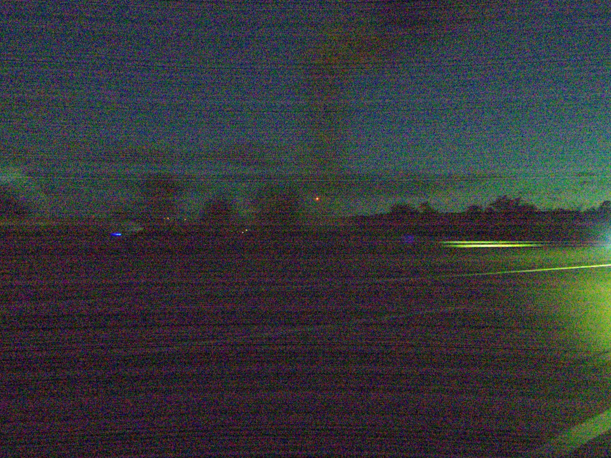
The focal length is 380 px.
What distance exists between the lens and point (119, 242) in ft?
29.9

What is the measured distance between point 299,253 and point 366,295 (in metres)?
3.16

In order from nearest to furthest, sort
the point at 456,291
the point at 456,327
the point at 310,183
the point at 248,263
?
the point at 456,327 < the point at 456,291 < the point at 248,263 < the point at 310,183

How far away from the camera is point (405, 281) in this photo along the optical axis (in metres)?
11.4

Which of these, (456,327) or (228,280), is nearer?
(456,327)

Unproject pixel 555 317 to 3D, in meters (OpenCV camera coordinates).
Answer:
(4.62, 1.58, 7.06)

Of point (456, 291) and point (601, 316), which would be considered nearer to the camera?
point (601, 316)

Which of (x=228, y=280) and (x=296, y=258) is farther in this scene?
(x=296, y=258)

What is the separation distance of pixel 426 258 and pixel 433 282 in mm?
3064

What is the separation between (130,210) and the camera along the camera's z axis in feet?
123

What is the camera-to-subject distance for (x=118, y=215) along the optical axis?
36.9 metres

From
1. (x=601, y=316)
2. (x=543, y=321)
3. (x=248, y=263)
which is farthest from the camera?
(x=248, y=263)

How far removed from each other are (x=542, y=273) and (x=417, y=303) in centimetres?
964

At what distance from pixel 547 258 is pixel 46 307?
21.3m

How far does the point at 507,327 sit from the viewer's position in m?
6.20

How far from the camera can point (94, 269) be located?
847 cm

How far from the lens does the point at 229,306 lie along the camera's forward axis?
24.0 ft

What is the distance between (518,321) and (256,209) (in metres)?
33.6

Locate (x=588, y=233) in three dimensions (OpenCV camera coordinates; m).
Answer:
(50.33, 0.83, 68.02)

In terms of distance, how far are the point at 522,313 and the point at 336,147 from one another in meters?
8.01

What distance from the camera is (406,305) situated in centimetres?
773

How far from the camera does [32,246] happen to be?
826 cm

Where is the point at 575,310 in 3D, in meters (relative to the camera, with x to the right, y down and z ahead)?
(5.43, 1.59, 7.68)
